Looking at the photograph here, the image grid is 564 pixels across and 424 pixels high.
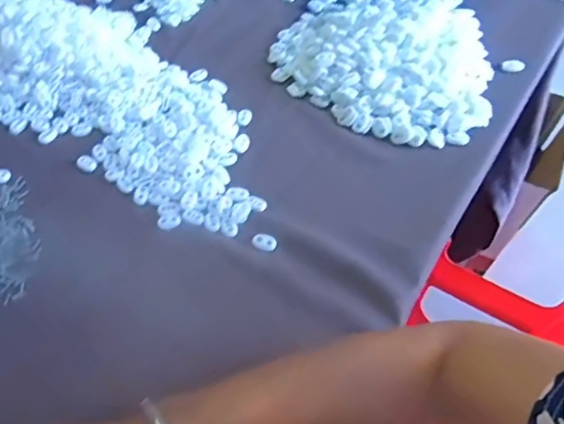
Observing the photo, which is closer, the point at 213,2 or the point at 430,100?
the point at 430,100

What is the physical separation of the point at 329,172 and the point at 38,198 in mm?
303

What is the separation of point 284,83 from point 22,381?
1.478 feet

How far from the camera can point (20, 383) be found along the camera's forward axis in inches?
18.94

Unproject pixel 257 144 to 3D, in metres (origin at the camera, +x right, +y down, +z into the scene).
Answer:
(-0.028, -0.073, 0.550)

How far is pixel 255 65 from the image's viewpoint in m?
0.640

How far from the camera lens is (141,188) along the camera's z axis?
501 millimetres

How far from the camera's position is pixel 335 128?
0.573 metres

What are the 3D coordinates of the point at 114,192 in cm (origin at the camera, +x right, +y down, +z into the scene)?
(-17.3, -2.0, 49.9)

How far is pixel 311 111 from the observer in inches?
23.16

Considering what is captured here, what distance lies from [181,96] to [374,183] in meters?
0.244

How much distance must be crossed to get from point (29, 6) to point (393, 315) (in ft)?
1.928

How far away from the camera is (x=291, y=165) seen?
534 millimetres

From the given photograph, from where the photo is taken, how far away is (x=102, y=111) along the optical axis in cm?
56.3

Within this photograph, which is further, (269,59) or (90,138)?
(269,59)

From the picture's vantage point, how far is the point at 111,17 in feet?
2.169

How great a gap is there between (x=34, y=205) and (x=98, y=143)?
0.336 ft

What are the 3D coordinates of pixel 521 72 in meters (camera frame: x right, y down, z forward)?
(0.278, -0.161, 0.648)

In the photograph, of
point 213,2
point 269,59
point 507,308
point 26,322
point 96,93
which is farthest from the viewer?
point 507,308

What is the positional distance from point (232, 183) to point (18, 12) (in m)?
0.366

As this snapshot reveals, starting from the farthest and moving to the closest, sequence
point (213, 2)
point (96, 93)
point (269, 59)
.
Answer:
point (213, 2), point (269, 59), point (96, 93)

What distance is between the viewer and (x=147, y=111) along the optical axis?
570 millimetres

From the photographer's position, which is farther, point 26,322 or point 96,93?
point 96,93
